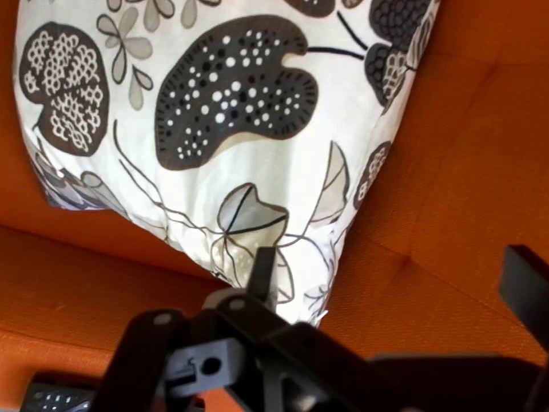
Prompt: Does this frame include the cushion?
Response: yes

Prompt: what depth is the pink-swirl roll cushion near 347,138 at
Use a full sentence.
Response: The camera can't see the pink-swirl roll cushion from here.

